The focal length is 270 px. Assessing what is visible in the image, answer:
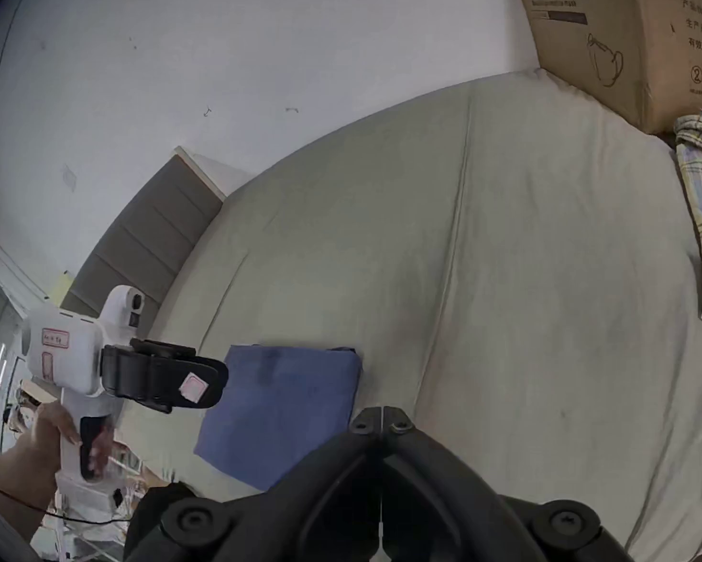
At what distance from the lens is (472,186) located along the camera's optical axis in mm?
366

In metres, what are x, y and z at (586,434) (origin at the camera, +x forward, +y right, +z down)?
(0.132, 0.179, 0.119)

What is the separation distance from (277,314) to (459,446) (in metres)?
0.324

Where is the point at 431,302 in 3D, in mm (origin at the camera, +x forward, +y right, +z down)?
(288, 88, 23)

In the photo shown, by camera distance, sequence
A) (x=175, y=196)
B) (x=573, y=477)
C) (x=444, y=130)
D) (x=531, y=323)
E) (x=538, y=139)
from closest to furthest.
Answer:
(x=573, y=477) < (x=531, y=323) < (x=538, y=139) < (x=444, y=130) < (x=175, y=196)

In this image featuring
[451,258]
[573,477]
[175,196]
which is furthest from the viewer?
[175,196]

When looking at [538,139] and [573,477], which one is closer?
[573,477]

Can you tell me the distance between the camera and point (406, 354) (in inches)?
10.50

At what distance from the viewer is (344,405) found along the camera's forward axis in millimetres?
260

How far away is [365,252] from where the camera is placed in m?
0.398

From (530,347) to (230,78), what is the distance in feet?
4.069

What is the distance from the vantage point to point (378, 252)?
0.383 m

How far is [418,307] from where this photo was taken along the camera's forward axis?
29.4 centimetres

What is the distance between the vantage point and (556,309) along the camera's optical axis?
8.11 inches

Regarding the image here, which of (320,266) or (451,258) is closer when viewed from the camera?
(451,258)

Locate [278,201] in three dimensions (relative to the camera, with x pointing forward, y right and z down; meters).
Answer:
(0.746, -0.210, -0.226)

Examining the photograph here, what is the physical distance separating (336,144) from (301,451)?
2.785 feet

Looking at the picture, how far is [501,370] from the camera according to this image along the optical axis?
8.07 inches

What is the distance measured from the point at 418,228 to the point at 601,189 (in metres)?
0.270

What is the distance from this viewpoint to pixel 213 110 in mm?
933

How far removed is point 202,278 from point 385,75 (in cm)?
88.6

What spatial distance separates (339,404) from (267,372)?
0.413ft

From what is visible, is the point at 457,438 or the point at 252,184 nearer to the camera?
the point at 457,438
